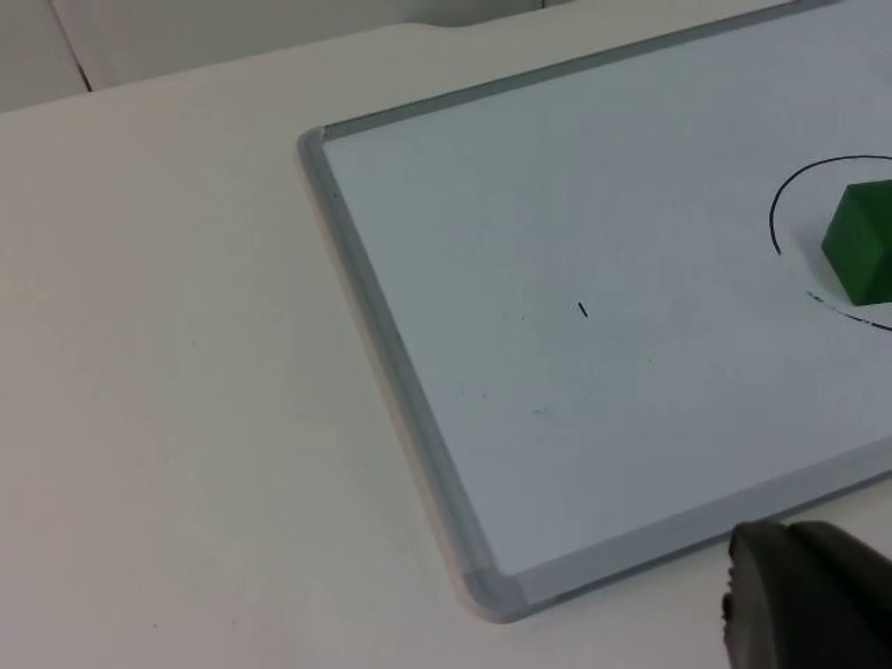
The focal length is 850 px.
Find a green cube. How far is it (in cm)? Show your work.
Pixel: (856, 244)
Opposite edges: (857, 184), (857, 304)
Apparent size = 304 - 184 = 120 px
Real size: about 6.8 cm
Depth = focal length * real size / apparent size = 850 * 6.8 / 120 = 48.2 cm
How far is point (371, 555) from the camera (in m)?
0.420
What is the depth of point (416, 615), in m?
0.399
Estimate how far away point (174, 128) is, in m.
0.656
